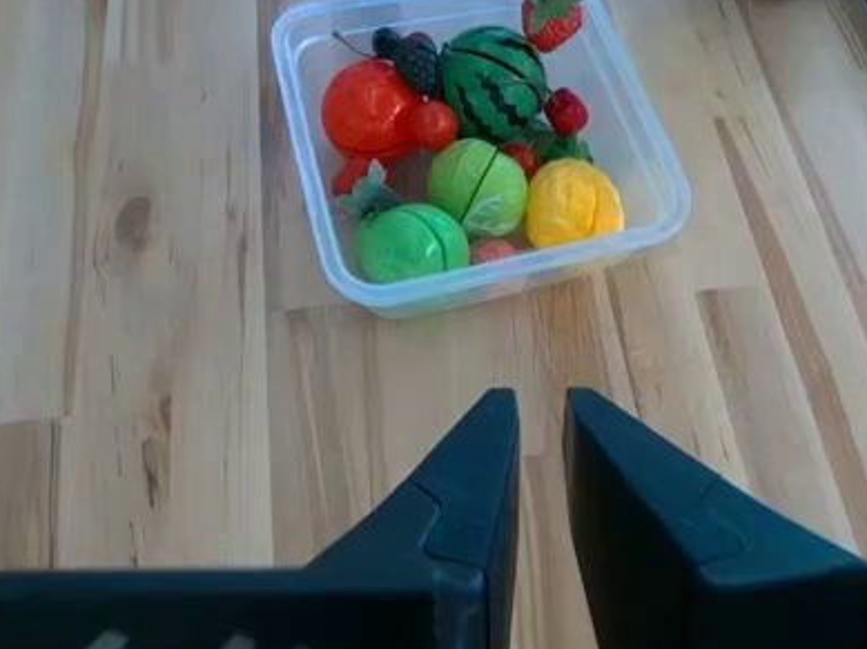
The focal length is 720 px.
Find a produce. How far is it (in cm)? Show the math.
Position in the image: (493, 79)
Edges: (493, 27), (493, 141)
Apparent size = 141 - 27 = 114 px
Physical size ≈ 6.2 cm
Distance = focal length × physical size / apparent size = 720 × 6.2 / 114 = 39.2 cm
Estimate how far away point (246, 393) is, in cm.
35.9
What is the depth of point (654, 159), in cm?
35.4
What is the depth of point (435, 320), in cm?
38.6
